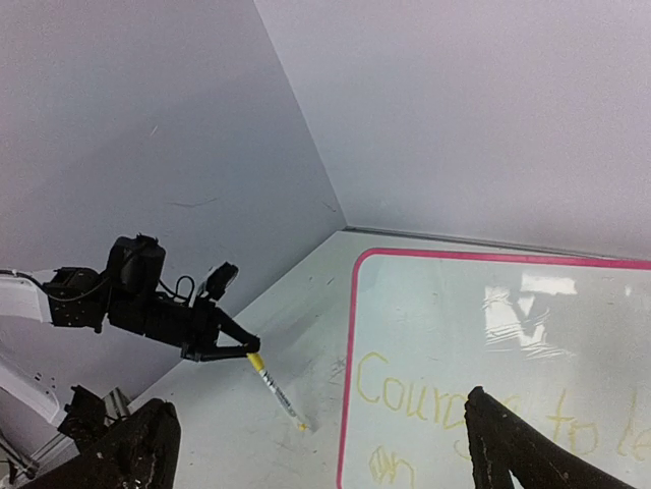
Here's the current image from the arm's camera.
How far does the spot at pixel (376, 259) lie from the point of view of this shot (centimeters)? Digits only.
30.2
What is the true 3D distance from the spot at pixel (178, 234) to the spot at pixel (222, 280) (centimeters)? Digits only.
30.4
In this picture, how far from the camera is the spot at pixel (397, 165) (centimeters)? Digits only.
78.7
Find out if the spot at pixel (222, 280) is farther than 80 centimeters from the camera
no
